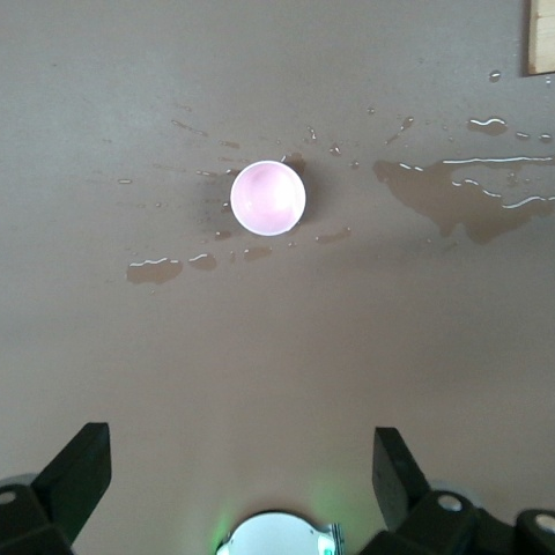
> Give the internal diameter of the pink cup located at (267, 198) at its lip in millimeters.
68
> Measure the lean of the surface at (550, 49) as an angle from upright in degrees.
88
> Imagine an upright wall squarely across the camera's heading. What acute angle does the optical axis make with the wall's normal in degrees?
72
